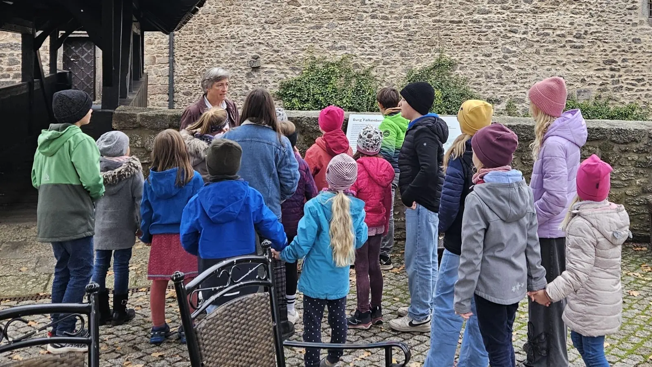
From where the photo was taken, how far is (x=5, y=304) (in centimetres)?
504

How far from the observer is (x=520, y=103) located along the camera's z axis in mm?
15773

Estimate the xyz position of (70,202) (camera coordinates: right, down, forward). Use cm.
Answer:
(-157, 12, 405)

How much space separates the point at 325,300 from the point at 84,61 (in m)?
18.6

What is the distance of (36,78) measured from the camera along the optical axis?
13.7 meters

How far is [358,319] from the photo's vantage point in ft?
15.1

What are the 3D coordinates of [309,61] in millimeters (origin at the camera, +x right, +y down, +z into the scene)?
(-407, -2940, 15922)

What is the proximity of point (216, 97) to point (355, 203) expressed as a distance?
6.20ft

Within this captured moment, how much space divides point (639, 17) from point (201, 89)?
10.6 meters

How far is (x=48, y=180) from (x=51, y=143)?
227mm

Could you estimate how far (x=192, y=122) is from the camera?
515 centimetres

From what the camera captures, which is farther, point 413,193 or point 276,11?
point 276,11

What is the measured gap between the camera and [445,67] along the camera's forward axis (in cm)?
1578

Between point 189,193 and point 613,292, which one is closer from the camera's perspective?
point 613,292

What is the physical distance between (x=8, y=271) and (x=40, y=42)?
8330mm

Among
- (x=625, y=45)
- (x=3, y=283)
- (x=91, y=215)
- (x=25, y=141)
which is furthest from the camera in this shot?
(x=625, y=45)

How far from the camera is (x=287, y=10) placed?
1584 centimetres

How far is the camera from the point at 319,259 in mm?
3701

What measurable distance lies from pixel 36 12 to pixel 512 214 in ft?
34.9

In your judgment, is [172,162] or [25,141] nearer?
[172,162]

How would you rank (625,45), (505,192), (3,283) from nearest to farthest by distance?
1. (505,192)
2. (3,283)
3. (625,45)

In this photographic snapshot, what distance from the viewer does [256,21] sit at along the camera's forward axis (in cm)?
1598

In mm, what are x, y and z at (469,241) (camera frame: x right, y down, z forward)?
(675, 274, 3115)
